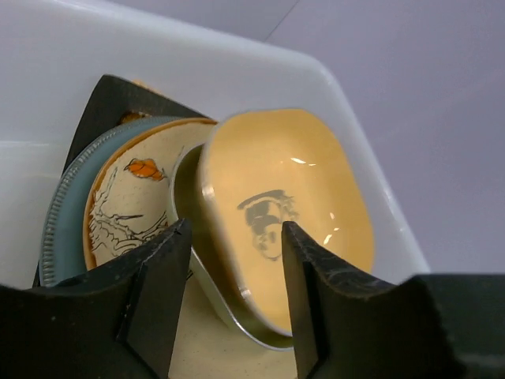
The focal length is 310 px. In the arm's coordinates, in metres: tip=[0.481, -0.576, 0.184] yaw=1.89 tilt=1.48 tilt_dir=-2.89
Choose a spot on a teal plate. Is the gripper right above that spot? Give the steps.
Teal plate: at (61, 254)
Going straight down, the gripper lands at: (204, 246)
Gap right in the picture ≈ -0.063 m
Gap up in the picture ≈ -0.010 m
Picture right, in the arm's axes = (cos(yaw), sin(yaw)) = (cos(1.89), sin(1.89)) = (-0.314, 0.949)
Picture up, in the arm's axes = (-sin(yaw), cos(yaw)) = (-0.949, -0.314)
Move = gap right · picture right + gap up · picture up = -0.063 · (-0.314, 0.949) + (-0.010) · (-0.949, -0.314) = (0.029, -0.057) m
Target = tip + move = (0.481, -0.576) + (0.029, -0.057) = (0.510, -0.633) m
Length of the move = √(0.029² + (-0.057)²) = 0.064 m
Lined up (within 0.02 m)? 0.064 ≥ 0.02, so no
